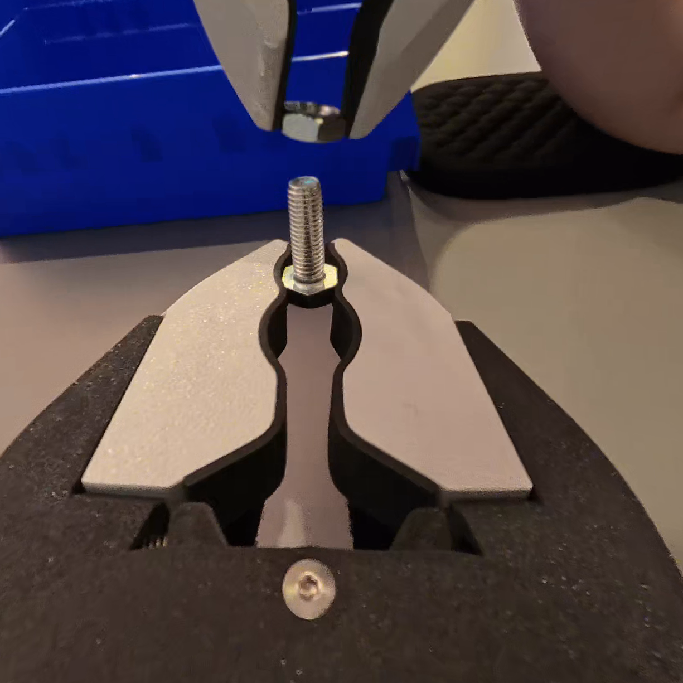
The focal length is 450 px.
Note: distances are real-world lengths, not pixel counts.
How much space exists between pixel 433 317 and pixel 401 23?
58 mm

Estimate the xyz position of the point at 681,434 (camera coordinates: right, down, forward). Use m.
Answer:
(0.137, 0.034, 0.200)

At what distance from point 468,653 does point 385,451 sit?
0.026 metres

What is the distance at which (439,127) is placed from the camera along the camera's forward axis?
289 mm

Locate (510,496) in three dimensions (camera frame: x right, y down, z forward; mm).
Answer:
(24, 21, 69)

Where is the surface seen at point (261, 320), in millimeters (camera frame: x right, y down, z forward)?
(-17, -5, 94)

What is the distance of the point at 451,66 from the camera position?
0.373 m

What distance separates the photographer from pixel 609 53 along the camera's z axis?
218 millimetres

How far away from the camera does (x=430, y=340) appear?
93mm

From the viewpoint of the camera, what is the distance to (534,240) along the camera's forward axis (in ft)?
0.851

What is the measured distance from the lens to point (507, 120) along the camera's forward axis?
29.0cm

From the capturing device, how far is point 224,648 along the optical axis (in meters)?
0.050

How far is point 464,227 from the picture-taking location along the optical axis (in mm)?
268

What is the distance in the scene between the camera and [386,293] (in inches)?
4.10
